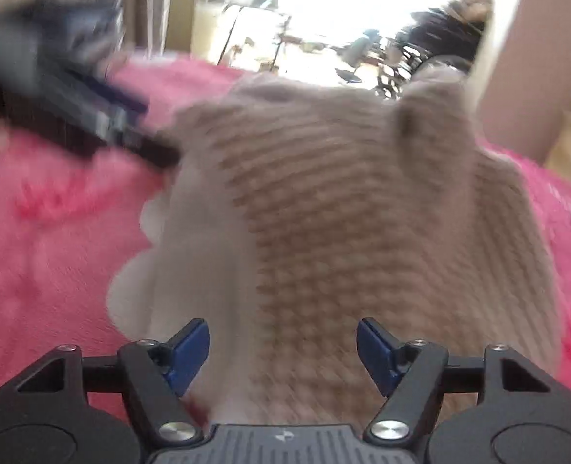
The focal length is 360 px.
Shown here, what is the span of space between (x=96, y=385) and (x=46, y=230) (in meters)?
0.24

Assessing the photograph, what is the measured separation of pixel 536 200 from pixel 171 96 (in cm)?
58.8

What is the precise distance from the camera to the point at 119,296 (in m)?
0.23

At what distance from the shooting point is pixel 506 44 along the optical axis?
1134 mm

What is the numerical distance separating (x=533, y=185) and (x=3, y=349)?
72.1cm

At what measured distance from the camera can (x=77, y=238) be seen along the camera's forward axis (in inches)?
10.30

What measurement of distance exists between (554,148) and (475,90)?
440 mm

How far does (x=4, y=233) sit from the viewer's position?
245 millimetres

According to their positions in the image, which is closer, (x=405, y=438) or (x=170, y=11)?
(x=405, y=438)

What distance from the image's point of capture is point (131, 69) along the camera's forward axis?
554 mm

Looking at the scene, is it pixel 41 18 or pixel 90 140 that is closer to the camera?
pixel 90 140

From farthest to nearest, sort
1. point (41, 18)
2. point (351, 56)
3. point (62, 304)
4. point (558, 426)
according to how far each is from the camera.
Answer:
point (351, 56) > point (41, 18) > point (62, 304) > point (558, 426)

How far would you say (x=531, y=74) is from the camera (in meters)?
1.14

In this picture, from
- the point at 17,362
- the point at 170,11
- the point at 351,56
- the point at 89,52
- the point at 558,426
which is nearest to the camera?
the point at 558,426

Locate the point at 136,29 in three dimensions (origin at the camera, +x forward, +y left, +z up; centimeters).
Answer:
(134.3, 66.6, 91.1)

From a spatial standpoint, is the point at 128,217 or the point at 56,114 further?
the point at 128,217

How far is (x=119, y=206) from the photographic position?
0.30 m

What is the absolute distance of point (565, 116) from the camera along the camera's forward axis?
1.06 m

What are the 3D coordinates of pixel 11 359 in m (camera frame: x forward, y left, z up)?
(0.172, 0.175, -0.081)

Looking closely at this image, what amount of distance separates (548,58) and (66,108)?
163.3 centimetres

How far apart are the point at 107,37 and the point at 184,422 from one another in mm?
670

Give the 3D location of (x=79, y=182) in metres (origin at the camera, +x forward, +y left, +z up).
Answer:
(0.315, 0.202, 0.049)

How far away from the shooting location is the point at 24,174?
30.7 centimetres
